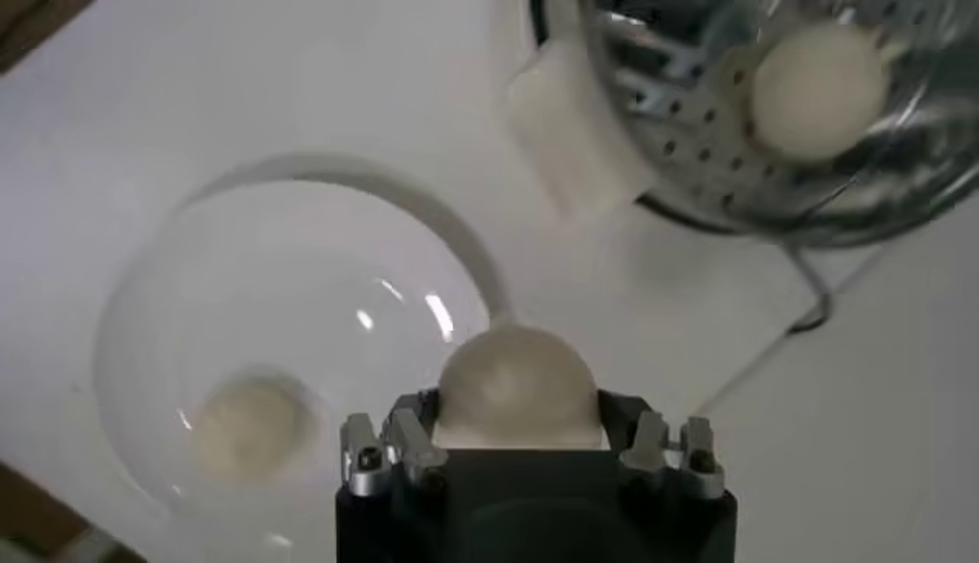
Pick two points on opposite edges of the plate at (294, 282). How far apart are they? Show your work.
Actual span ≈ 31.3 cm
Edges: (165, 505), (376, 197)
Span in the image = √((376 − 165)² + (505 − 197)²) = 373 px
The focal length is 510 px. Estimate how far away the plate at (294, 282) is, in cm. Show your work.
Distance = focal length × actual span ÷ span in the image = 510 × 31.3 ÷ 373 = 42.8 cm
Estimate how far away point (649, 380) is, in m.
0.505
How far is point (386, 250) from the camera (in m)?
0.411
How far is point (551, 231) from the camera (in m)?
0.452
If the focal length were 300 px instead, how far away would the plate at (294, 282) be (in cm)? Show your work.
Distance = focal length × actual span ÷ span in the image = 300 × 31.3 ÷ 373 = 25.2 cm
